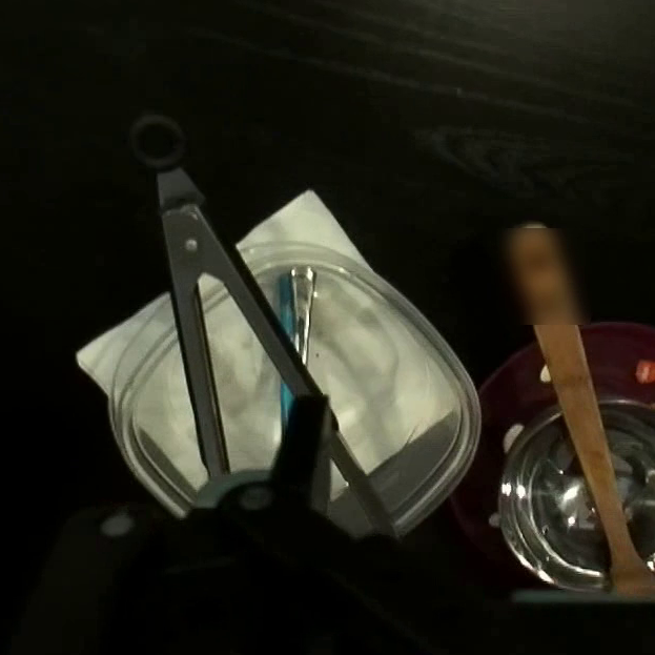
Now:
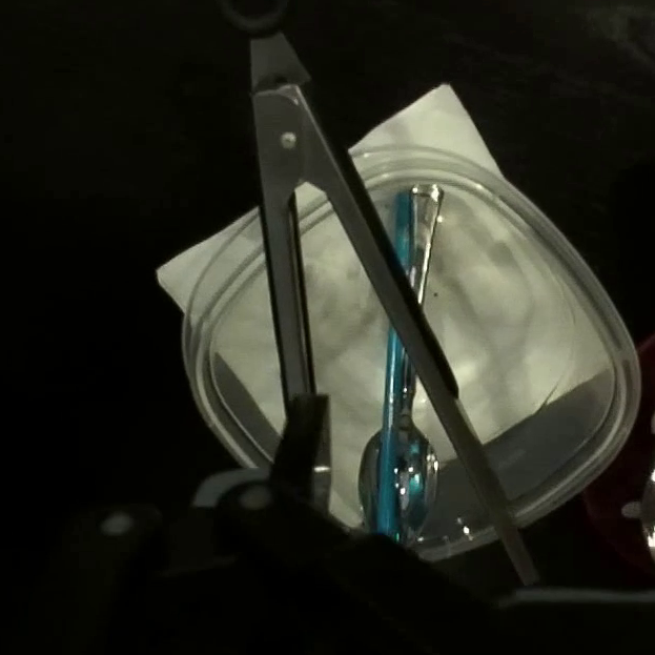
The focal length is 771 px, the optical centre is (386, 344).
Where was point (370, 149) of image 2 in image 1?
[254, 245]
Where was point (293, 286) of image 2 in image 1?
[202, 357]
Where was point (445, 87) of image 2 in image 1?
[309, 193]
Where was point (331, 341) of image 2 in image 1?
[233, 400]
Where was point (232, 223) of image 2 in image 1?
[140, 311]
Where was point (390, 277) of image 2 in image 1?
[279, 343]
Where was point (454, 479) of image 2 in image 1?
[348, 504]
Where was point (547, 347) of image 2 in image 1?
[411, 390]
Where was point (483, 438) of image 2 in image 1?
[366, 469]
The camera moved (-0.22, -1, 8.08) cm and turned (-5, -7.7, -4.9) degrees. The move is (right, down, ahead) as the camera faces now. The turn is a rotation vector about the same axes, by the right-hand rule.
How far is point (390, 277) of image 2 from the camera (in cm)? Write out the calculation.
Same point in image 1: (279, 343)
Lens distortion: small
Corrected for the turn = (279, 343) rotated by (5, 7.7, 4.9) degrees = (386, 271)
Shift in y = 271 - 277 = -6 px, too small to triangulate
Depth ≈ 26.0 cm
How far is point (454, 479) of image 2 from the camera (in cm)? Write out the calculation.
Same point in image 1: (348, 504)
Lens distortion: small
Corrected for the turn = (348, 504) rotated by (5, 7.7, 4.9) degrees = (441, 436)
Shift in y = 436 - 479 = -43 px
Pixels from centre = 436 - 344 = 92 px
Depth = (focal length * move down - pixels from centre * move ahead) / shift = (771 * (-1) - 92 * 8.08) / (-43) = (-771 - 743.36) / (-43) = -1514.36 / (-43) = 35.2 cm
